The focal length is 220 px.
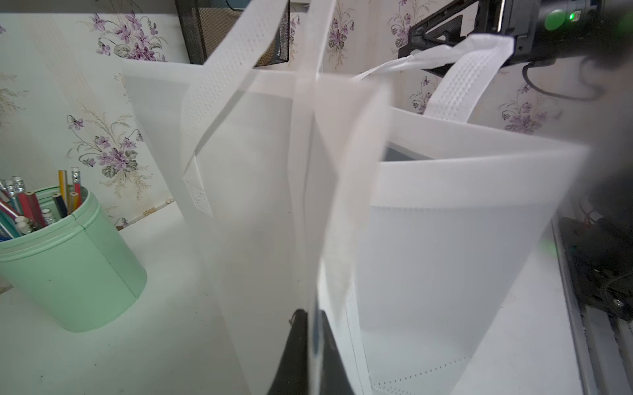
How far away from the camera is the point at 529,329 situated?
295 millimetres

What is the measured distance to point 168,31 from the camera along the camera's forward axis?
0.47 m

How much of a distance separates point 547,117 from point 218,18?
0.80m

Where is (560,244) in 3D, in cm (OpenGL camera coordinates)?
(45.5, -8.5, -40.6)

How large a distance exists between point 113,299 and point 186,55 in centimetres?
47.7

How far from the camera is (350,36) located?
0.74 metres

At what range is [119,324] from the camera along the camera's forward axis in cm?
30.6

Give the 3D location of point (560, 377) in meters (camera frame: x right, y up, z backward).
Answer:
(0.286, -0.197, -0.255)

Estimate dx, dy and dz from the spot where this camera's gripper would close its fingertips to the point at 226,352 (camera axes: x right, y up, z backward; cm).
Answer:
(-10.7, -13.4, -18.2)

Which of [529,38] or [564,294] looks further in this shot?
[564,294]

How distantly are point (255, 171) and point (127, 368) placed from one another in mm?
319

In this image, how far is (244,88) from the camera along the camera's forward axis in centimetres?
10.5

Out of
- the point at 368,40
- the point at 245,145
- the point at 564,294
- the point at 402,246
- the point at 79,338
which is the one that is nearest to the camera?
the point at 402,246

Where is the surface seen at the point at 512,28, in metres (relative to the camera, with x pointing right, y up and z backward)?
(0.170, 0.133, -0.189)

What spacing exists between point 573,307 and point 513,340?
0.12 metres

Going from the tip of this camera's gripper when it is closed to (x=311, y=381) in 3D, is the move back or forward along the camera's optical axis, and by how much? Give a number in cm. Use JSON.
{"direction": "back", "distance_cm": 3.4}

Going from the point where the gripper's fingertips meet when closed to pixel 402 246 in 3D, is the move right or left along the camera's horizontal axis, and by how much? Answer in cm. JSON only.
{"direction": "right", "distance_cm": 3.8}

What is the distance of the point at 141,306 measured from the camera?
324 millimetres

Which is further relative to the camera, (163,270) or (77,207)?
(163,270)

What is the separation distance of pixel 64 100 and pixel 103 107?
5.0cm

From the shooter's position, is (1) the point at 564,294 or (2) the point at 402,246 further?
(1) the point at 564,294

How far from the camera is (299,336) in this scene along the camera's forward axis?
0.244 feet

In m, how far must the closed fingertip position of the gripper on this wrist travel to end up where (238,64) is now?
0.11

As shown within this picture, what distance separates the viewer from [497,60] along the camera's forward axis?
0.17 m

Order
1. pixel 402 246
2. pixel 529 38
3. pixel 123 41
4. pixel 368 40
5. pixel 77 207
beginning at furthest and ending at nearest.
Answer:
pixel 368 40
pixel 123 41
pixel 77 207
pixel 529 38
pixel 402 246

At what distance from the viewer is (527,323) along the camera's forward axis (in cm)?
30.1

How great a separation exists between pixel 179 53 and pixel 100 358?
0.53 meters
